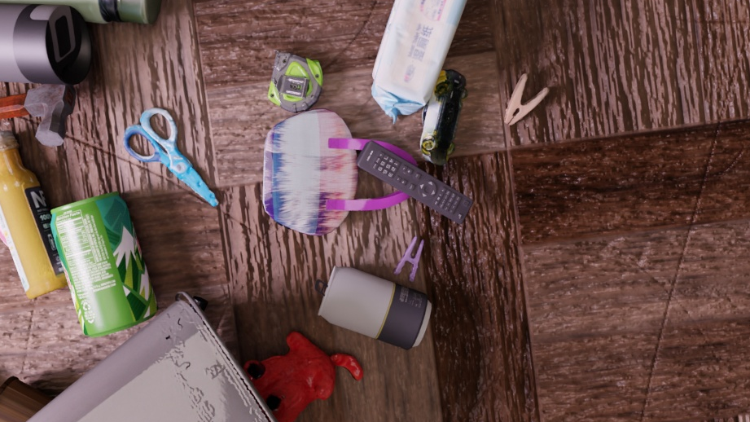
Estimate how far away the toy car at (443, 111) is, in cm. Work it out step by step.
Endpoints: (452, 69), (430, 162)
True span ~ 10.6 cm
Span in pixels = sqrt((452 - 430)**2 + (162 - 69)**2) = 96 px
Focal length ~ 750 px
Depth = focal length * true span / span in pixels = 750 * 10.6 / 96 = 82.8 cm
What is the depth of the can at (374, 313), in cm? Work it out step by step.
Endpoints: (325, 290), (427, 326)
True span ~ 12.0 cm
Span in pixels = sqrt((427 - 325)**2 + (326 - 290)**2) = 108 px
Depth = focal length * true span / span in pixels = 750 * 12.0 / 108 = 83.3 cm
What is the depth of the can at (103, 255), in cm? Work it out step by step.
Endpoints: (83, 199), (124, 329)
True span ~ 14.9 cm
Span in pixels = sqrt((124 - 83)**2 + (329 - 199)**2) = 136 px
Depth = focal length * true span / span in pixels = 750 * 14.9 / 136 = 82.2 cm
